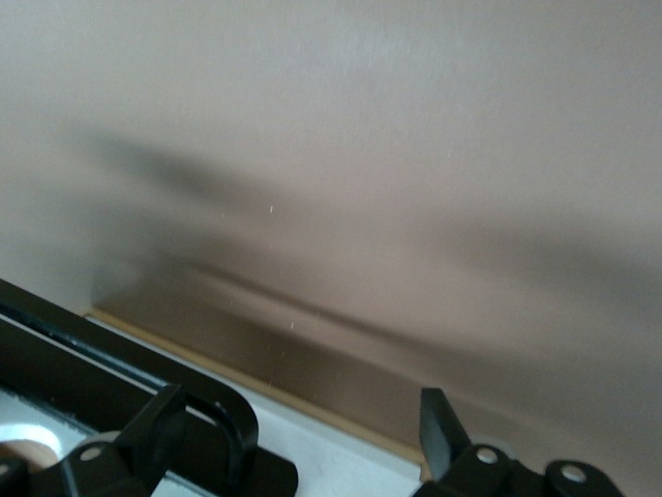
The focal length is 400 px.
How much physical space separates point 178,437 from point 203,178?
0.672 ft

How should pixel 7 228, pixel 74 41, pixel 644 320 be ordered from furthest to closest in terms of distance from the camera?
pixel 7 228
pixel 74 41
pixel 644 320

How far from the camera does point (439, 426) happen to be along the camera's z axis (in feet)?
0.394

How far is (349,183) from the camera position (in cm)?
26.7

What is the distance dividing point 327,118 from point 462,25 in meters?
0.095

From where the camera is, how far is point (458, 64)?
0.750 feet

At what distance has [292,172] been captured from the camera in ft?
0.912

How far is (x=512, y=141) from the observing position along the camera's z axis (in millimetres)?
230

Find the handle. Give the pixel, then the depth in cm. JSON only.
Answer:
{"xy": [233, 425], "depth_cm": 16.9}

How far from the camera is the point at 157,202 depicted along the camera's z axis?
0.322 m

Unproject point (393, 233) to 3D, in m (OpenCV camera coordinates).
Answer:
(0.040, -0.011, 0.266)

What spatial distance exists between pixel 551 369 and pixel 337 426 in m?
0.155

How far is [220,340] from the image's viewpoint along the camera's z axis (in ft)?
1.101

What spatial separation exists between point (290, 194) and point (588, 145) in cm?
18.3

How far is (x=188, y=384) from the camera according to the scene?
6.85 inches

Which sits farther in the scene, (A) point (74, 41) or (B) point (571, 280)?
(A) point (74, 41)

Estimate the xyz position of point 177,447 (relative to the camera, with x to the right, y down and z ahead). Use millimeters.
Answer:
(-56, 71, 142)
